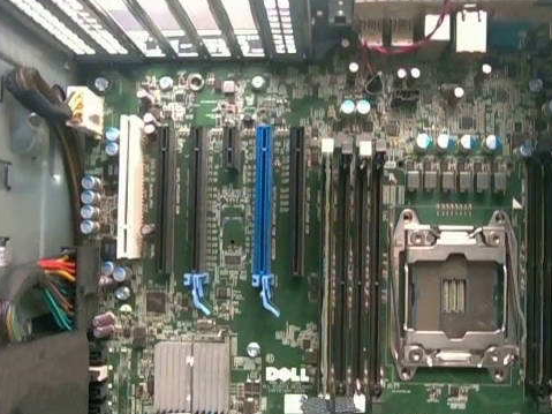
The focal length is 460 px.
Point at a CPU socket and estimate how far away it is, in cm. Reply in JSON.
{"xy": [450, 307], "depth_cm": 27.8}
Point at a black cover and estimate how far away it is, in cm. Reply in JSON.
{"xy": [12, 399], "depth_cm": 19.9}
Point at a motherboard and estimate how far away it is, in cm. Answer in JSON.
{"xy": [357, 234], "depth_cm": 28.2}
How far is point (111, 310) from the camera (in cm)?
28.8
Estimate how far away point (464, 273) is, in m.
0.278
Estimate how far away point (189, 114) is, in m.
0.290
